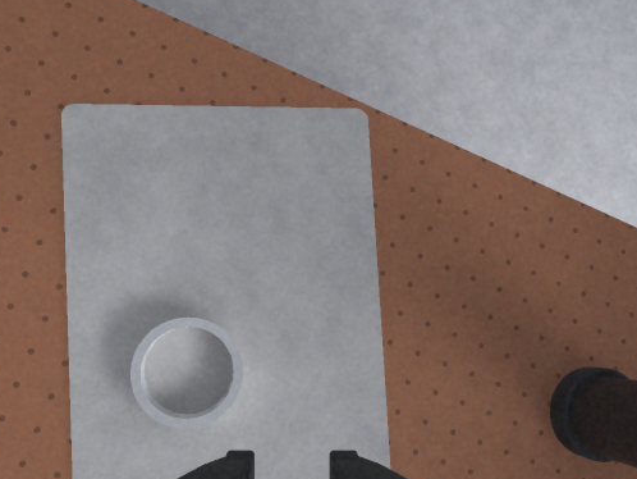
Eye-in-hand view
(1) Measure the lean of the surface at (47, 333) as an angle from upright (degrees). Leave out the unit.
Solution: 90
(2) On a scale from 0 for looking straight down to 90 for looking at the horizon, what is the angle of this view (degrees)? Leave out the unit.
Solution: 15
